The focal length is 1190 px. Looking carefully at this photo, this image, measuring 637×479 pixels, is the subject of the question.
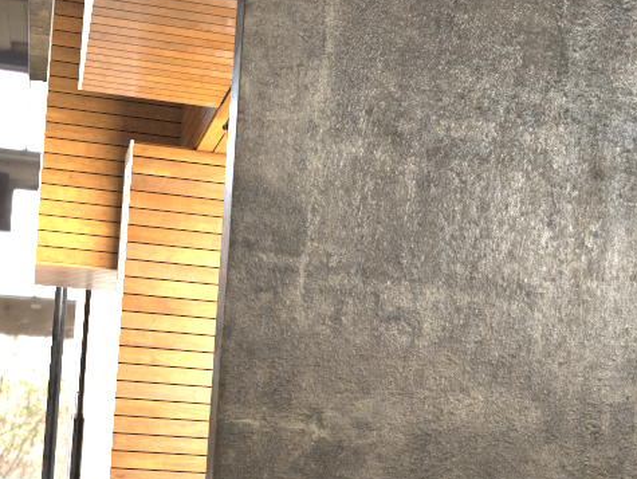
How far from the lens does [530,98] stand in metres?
3.41

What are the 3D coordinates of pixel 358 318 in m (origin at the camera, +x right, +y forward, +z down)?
(0.11, 3.20, 0.21)

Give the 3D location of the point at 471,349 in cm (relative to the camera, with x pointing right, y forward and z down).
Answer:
(42, 326, 30)

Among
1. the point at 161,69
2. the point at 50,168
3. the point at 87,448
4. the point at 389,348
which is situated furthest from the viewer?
the point at 87,448

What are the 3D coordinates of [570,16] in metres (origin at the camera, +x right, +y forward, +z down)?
(0.72, 3.48, -0.63)

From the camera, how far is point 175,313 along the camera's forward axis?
30.3ft

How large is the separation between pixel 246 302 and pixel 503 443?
0.81m

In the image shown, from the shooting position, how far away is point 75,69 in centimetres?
1056

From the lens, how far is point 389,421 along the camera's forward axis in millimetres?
3172

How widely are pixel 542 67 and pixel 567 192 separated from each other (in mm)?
360

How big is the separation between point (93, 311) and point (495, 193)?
1024 centimetres

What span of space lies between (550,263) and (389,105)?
0.63 m

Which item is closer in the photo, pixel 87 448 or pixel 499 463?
pixel 499 463

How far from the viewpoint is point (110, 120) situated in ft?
34.7

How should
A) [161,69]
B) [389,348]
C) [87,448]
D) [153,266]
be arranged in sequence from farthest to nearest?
[87,448]
[153,266]
[161,69]
[389,348]

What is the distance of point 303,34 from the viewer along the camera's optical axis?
3.28 m

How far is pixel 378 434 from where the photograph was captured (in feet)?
10.4

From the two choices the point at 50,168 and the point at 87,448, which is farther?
the point at 87,448

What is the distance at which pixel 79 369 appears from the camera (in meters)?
12.3

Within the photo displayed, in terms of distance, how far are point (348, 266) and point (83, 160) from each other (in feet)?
24.9

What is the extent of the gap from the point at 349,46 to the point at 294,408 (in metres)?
0.99

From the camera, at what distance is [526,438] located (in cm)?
326

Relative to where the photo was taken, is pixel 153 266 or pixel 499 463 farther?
pixel 153 266
